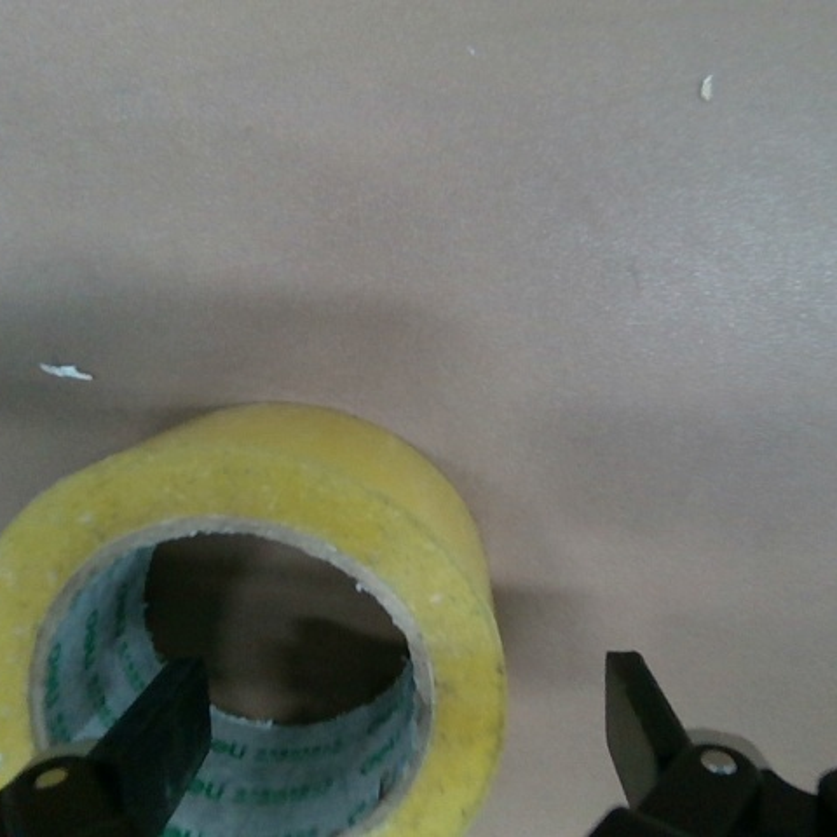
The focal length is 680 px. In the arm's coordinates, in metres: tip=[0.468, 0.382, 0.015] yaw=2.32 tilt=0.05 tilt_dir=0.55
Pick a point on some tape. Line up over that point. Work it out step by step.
Tape: pixel (54, 653)
Where the gripper would land: (408, 666)
Offset right in the picture ≈ -0.068 m
Offset up in the picture ≈ 0.019 m
Picture right, in the arm's axes = (cos(yaw), sin(yaw)) = (cos(2.32), sin(2.32)) = (-0.681, 0.732)
Picture up, in the arm's axes = (-sin(yaw), cos(yaw)) = (-0.732, -0.681)
Move = offset right × picture right + offset up × picture up = -0.068 × (-0.681, 0.732) + 0.019 × (-0.732, -0.681) = (0.032, -0.063) m
Target = tip + move = (0.468, 0.382) + (0.032, -0.063) = (0.500, 0.319) m
Distance to move = √(0.032² + (-0.063)²) = 0.071 m
Already lined up (within 0.02 m)? 0.071 ≥ 0.02, so no
